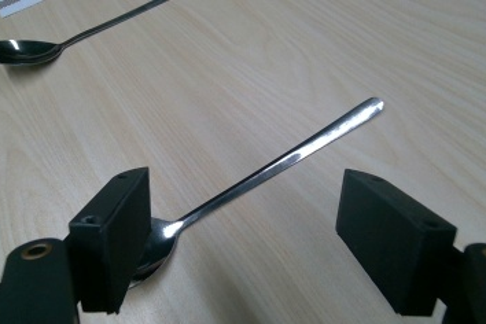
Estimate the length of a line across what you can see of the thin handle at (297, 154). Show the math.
True span ~ 13.2 cm
Edges: (181, 228), (381, 101)
Span in pixels = sqrt((381 - 181)**2 + (228 - 101)**2) = 237 px
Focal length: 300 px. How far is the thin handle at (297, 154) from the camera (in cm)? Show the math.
Distance from the camera = focal length * true span / span in pixels = 300 * 13.2 / 237 = 16.7 cm
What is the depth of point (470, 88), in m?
0.17
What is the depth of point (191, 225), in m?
0.15
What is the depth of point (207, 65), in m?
0.20
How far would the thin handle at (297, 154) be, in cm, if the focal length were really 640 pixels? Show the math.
Distance from the camera = focal length * true span / span in pixels = 640 * 13.2 / 237 = 35.6 cm
